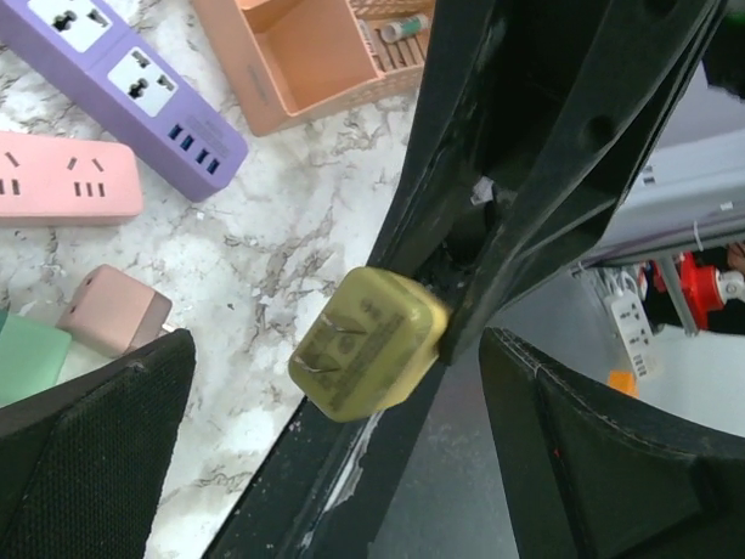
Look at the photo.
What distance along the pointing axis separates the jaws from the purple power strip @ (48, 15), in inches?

8.3 in

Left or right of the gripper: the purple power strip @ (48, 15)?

left

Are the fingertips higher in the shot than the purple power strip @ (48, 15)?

no

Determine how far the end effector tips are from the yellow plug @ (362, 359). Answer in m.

0.009 m

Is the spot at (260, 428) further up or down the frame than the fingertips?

down

